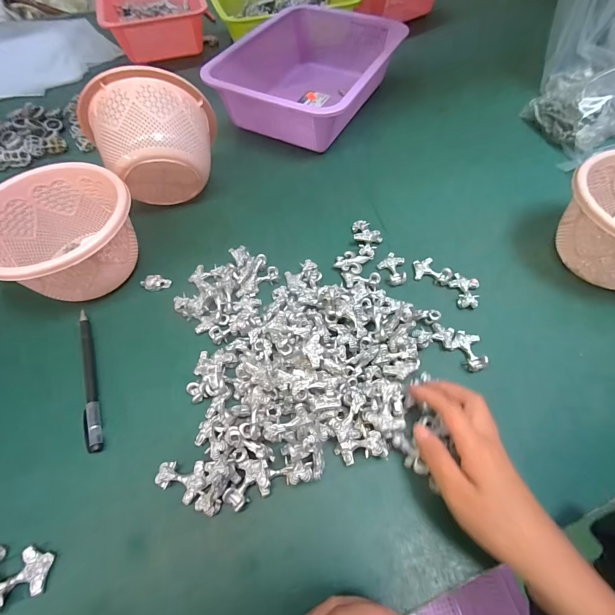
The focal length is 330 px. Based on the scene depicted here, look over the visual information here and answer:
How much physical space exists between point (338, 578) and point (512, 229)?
0.401 meters

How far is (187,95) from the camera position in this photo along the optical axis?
381 millimetres

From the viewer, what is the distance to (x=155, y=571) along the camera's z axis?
0.234m

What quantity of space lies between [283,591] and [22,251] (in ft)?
1.361

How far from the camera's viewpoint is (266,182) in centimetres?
46.5

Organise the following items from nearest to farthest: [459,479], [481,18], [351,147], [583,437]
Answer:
[459,479]
[583,437]
[351,147]
[481,18]

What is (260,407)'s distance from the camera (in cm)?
27.4

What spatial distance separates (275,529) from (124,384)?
0.624 feet

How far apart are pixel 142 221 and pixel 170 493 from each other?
1.071 ft

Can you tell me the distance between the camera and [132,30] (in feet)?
1.935

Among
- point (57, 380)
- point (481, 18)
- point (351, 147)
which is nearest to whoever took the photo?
point (57, 380)

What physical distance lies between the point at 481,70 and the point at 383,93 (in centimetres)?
19.0

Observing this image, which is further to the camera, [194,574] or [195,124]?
[195,124]

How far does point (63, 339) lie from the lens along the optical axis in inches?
13.38

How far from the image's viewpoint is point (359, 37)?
1.859 feet

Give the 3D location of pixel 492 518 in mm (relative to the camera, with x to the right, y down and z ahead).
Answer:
(116, 132, 203)

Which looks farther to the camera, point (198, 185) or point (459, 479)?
point (198, 185)

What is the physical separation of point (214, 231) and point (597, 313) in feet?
1.429

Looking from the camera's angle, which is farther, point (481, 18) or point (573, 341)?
point (481, 18)

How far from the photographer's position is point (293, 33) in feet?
1.919

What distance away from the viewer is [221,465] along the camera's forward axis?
252mm

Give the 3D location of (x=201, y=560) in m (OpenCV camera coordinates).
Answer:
(-0.078, 0.186, 0.237)

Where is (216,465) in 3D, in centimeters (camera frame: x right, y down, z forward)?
(-7.1, 12.3, 25.3)
